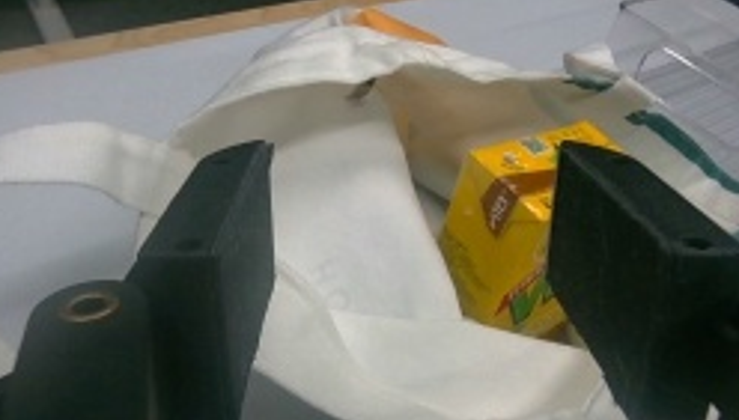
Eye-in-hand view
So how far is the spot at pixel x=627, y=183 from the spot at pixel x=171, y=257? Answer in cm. Somewhere around 6.4 centimeters.
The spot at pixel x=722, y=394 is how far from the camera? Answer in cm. 7.9 centimeters or so.
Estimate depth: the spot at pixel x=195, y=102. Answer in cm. Somewhere near 41.1 centimeters.
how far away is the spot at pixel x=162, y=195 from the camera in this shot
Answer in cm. That's 21.4 centimeters.
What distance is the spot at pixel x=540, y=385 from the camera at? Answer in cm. Somewhere near 20.8 centimeters.
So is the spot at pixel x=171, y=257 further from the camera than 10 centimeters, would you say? No.
